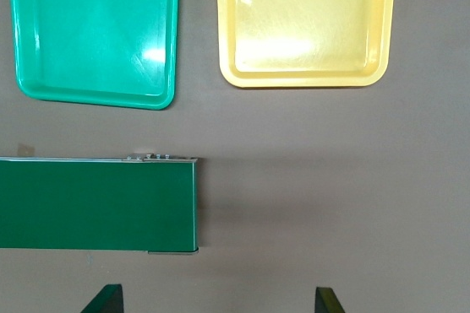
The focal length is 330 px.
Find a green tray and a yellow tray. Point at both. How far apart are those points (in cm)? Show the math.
Green tray: at (94, 35), depth ≈ 52.6 cm
Yellow tray: at (297, 29), depth ≈ 52.3 cm
Offset in the image plane ≈ 32.8 cm
Depth offset = 52.6 − 52.3 = 0.3 cm
Straight-line distance = √(offset in the image plane² + depth offset²) = √(32.8² + 0.3²) = 32.8 cm
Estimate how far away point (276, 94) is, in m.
0.547
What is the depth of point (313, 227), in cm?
60.1
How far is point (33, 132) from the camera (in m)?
0.562
